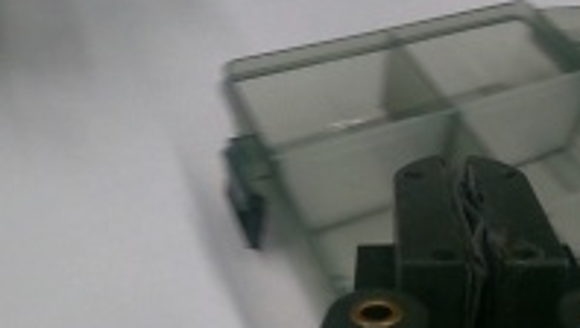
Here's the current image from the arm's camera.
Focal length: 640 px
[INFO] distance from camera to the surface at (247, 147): 202 millimeters
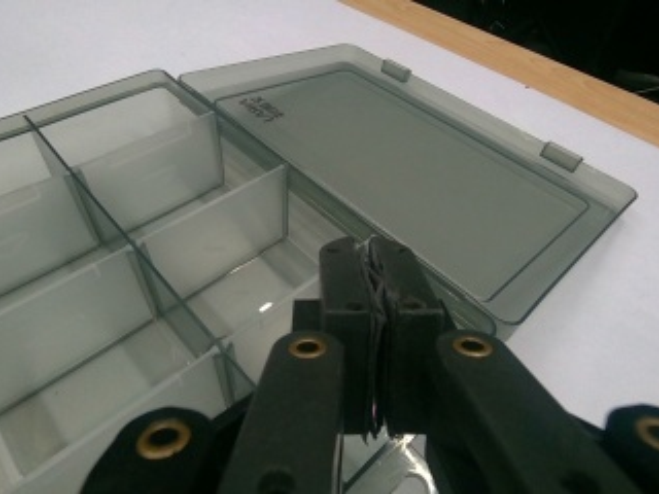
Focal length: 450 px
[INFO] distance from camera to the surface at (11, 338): 129 millimeters
